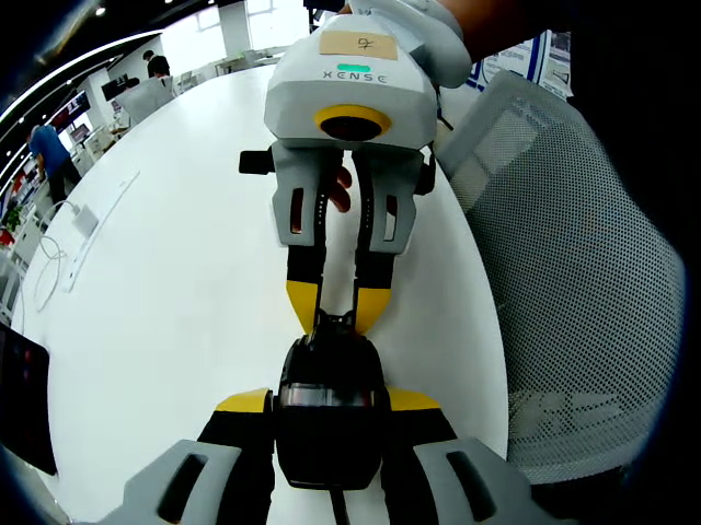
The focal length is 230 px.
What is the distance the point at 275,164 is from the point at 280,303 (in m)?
0.108

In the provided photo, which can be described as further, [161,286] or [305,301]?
[161,286]

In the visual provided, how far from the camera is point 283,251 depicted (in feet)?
0.694

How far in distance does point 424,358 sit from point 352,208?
164 mm

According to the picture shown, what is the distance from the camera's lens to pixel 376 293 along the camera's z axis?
0.145m

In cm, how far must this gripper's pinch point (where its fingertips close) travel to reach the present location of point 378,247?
8.1

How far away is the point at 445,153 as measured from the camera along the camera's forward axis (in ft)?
1.038

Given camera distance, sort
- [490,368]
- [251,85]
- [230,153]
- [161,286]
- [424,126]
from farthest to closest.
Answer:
[251,85] > [230,153] > [161,286] > [490,368] > [424,126]

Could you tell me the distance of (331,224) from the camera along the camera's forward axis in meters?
0.228

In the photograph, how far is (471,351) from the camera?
0.536 feet

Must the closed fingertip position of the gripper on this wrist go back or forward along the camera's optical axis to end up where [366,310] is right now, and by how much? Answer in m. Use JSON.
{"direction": "forward", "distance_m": 0.034}

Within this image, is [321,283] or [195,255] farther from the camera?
[195,255]

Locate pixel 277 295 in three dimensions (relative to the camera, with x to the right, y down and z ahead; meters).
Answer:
(-0.050, 0.016, 0.189)

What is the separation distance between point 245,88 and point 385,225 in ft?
3.044

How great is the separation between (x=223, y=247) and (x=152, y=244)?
116mm

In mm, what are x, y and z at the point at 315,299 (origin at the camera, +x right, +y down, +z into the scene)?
(-14, 14, 149)

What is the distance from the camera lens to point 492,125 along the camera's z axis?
235 millimetres

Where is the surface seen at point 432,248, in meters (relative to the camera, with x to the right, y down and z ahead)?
(0.092, -0.028, 0.215)

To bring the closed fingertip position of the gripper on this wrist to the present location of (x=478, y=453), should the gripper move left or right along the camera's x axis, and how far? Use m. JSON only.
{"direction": "right", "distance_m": 0.037}

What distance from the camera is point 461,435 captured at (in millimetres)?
129

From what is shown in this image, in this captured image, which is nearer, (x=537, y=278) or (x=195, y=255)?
(x=537, y=278)

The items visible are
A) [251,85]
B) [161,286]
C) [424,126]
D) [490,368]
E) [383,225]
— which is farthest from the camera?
[251,85]

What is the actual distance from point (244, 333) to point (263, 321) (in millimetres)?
18

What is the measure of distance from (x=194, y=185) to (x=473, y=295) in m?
0.378

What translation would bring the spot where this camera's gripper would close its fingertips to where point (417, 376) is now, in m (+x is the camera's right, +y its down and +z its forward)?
(0.056, 0.016, 0.040)

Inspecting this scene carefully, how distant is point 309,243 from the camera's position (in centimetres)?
13.8

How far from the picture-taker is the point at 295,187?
128 mm
